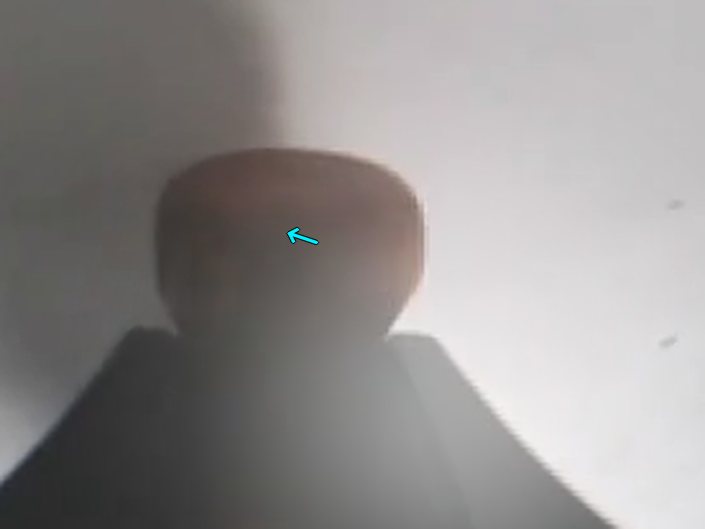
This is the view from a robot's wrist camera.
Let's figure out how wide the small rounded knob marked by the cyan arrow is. Approximately 2.4 centimetres
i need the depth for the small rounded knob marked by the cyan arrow Approximately 10.6 centimetres
